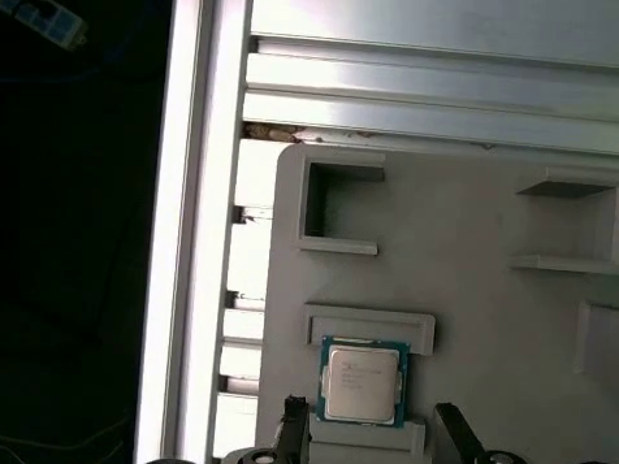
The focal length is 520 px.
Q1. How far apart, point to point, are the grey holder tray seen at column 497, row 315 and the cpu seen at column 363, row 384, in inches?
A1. 2.7 in.

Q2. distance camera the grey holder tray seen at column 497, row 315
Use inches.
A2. 8.8 in.

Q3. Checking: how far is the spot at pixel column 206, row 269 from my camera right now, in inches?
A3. 9.7 in.

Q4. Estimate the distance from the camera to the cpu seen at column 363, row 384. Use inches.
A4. 8.5 in.

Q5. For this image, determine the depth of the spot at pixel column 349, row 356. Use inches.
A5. 8.6 in.

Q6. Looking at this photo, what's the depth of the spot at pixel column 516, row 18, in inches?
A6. 9.2 in.

